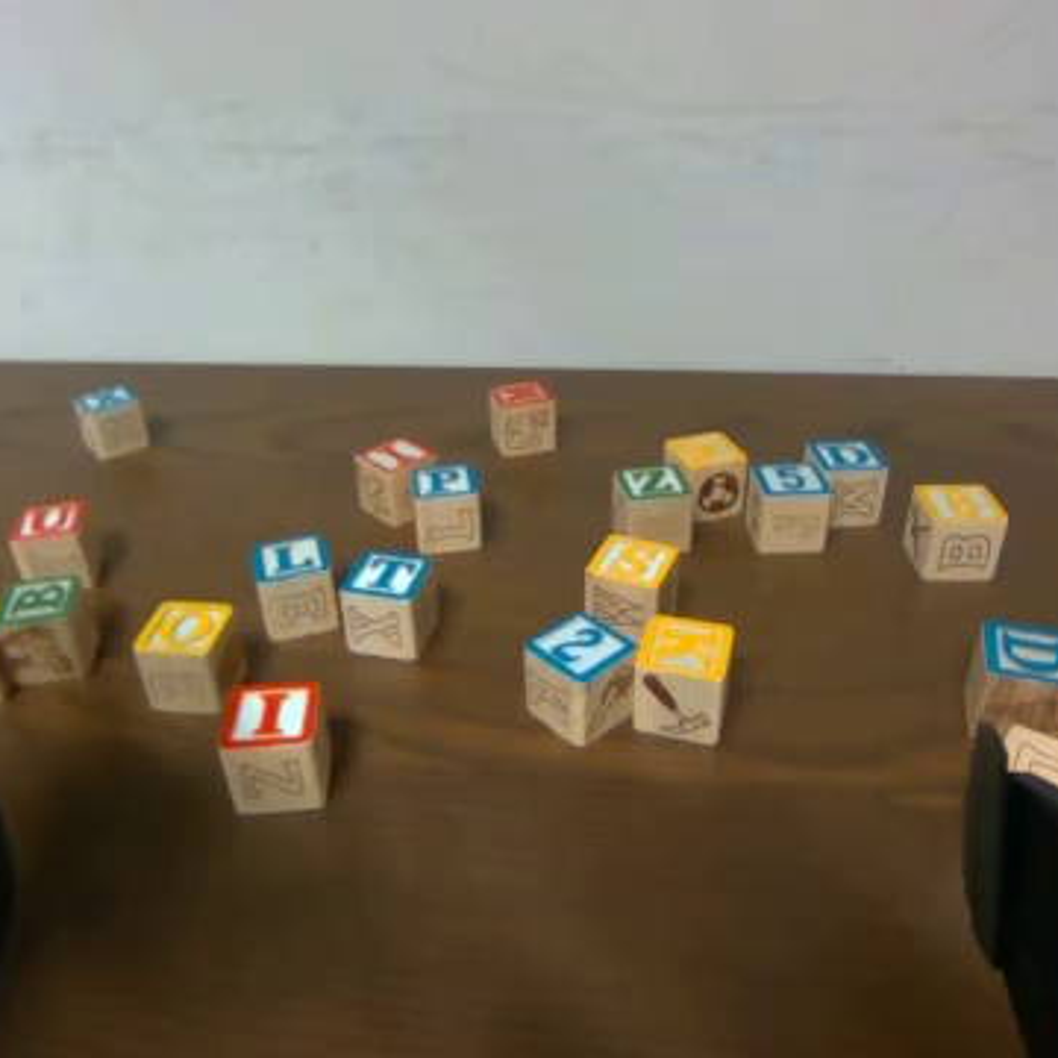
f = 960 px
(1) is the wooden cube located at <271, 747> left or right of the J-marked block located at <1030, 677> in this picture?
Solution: left
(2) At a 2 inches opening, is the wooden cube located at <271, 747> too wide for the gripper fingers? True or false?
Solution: false
